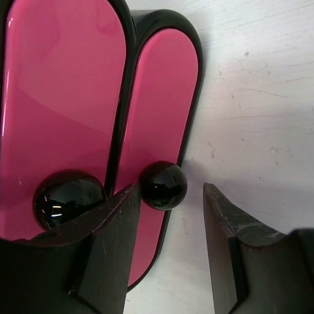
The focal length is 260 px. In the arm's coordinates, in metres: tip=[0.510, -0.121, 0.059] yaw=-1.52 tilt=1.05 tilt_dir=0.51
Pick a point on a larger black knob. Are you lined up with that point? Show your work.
Larger black knob: pixel (67, 199)
Going straight down, the gripper lands at: (175, 187)
Offset right in the image ≈ -0.008 m
Offset up in the image ≈ -0.001 m
Image right, in the arm's axes = (cos(yaw), sin(yaw)) = (cos(-1.52), sin(-1.52)) = (0.051, -0.999)
Image up, in the arm's axes = (-sin(yaw), cos(yaw)) = (0.999, 0.051)
Move = offset right × image right + offset up × image up = -0.008 × (0.051, -0.999) + (-0.001) × (0.999, 0.051) = (-0.001, 0.008) m
New position = tip + move = (0.510, -0.121) + (-0.001, 0.008) = (0.509, -0.113) m
Length of the move = √((-0.001)² + 0.008²) = 0.008 m
Lined up (within 0.02 m)? 0.008 < 0.02, so yes
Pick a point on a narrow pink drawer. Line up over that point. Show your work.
Narrow pink drawer: pixel (162, 98)
Going straight down, the gripper lands at: (175, 187)
Offset right in the image ≈ -0.006 m
Offset up in the image ≈ 0.053 m
Image right, in the arm's axes = (cos(yaw), sin(yaw)) = (cos(-1.52), sin(-1.52)) = (0.051, -0.999)
Image up, in the arm's axes = (-sin(yaw), cos(yaw)) = (0.999, 0.051)
Move = offset right × image right + offset up × image up = -0.006 × (0.051, -0.999) + 0.053 × (0.999, 0.051) = (0.053, 0.009) m
New position = tip + move = (0.510, -0.121) + (0.053, 0.009) = (0.563, -0.112) m
Length of the move = √(0.053² + 0.009²) = 0.054 m
Already lined up (within 0.02 m)? 0.054 ≥ 0.02, so no
